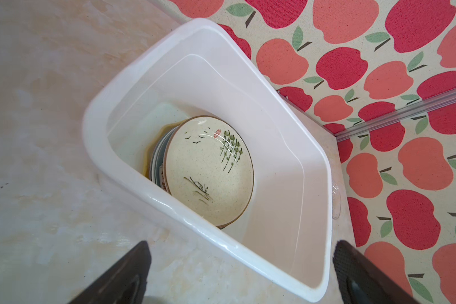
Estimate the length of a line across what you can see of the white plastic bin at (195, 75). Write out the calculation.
True size ≈ 31.7 cm
Opposite edges: (127, 66), (322, 296)
Size in pixels = sqrt((322 - 127)^2 + (296 - 66)^2) = 302 px
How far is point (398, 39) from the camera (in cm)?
53.9
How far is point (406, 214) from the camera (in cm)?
68.3
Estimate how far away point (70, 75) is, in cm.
28.4
